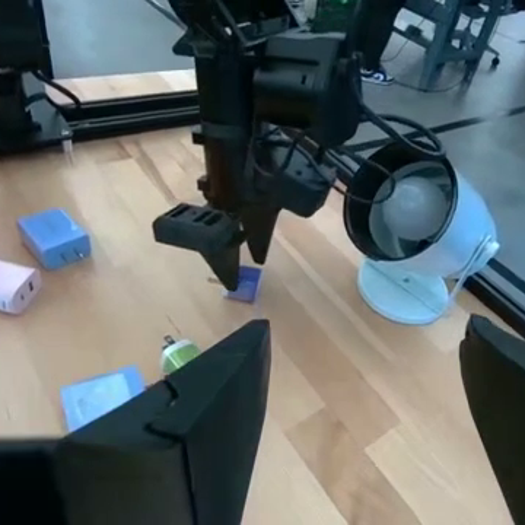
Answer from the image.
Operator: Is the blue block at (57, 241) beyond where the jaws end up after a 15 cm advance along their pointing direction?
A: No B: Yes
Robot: B: Yes
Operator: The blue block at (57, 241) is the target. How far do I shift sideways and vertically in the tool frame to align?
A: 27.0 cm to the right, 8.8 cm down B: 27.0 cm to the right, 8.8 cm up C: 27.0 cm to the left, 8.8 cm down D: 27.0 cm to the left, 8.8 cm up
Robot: C: 27.0 cm to the left, 8.8 cm down
